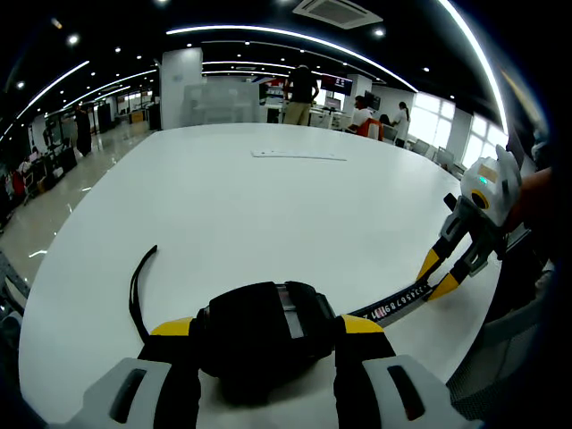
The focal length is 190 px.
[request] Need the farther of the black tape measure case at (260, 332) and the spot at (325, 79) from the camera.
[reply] spot at (325, 79)
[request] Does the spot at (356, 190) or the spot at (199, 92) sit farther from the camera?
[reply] spot at (199, 92)
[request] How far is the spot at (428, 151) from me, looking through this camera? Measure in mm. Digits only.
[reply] 3206
